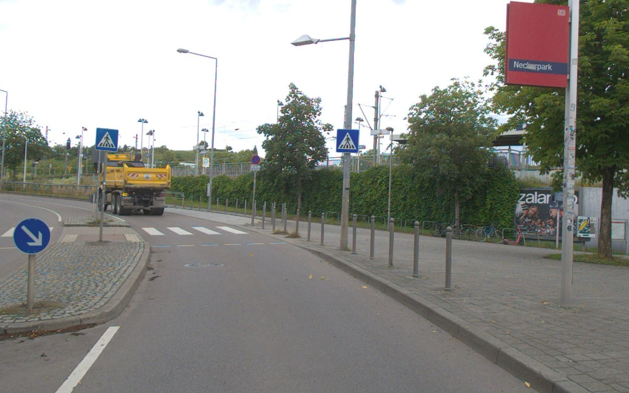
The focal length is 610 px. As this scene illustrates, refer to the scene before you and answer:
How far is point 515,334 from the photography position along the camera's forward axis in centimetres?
629

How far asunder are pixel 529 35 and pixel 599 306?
3.30m

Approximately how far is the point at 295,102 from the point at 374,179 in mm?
7826

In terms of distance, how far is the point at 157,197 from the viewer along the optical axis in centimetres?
3389

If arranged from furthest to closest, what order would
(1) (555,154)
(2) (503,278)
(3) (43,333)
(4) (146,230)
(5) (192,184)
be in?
(5) (192,184), (4) (146,230), (1) (555,154), (2) (503,278), (3) (43,333)

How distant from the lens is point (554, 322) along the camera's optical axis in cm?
684

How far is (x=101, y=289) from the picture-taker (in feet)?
28.7

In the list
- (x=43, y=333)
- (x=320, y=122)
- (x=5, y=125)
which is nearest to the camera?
(x=43, y=333)

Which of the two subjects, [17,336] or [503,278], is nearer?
[17,336]

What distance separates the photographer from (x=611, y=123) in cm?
1771

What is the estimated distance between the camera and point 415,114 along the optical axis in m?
36.5

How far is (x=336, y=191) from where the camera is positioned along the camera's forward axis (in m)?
44.6

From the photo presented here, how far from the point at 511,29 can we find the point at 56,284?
7.28m

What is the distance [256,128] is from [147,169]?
12614 mm

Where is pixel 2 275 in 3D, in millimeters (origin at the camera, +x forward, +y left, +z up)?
(11421, 5812, -1399)

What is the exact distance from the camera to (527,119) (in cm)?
1919

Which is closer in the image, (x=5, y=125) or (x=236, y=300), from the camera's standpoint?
(x=236, y=300)

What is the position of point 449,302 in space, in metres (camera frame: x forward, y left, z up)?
(8.05, -1.76, -1.32)

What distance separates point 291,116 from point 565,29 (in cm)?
3628

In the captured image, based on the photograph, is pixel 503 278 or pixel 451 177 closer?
pixel 503 278

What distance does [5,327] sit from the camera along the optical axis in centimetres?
658

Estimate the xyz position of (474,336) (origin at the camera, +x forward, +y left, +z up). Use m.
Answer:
(6.43, -1.68, -1.40)

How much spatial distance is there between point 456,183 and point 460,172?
102 centimetres
